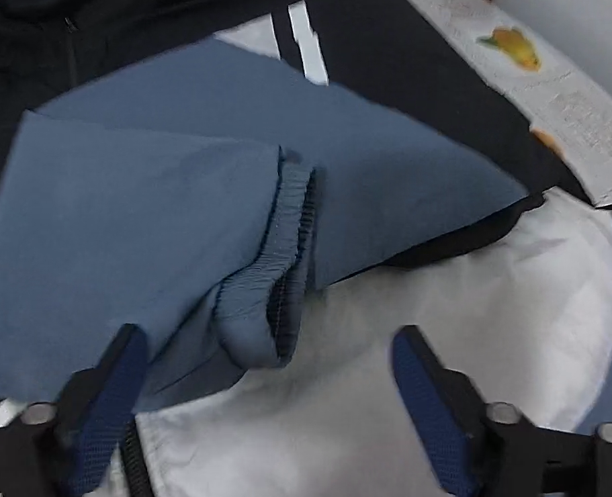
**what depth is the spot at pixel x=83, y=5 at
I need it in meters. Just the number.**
0.295

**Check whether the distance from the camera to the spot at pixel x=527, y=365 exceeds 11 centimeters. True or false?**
true

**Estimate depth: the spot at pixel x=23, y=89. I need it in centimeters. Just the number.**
26.7

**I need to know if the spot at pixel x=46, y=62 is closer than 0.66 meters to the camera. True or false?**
true

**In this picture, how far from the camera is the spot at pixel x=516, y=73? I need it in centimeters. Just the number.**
34.4

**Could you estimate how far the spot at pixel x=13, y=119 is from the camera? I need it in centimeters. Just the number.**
24.7

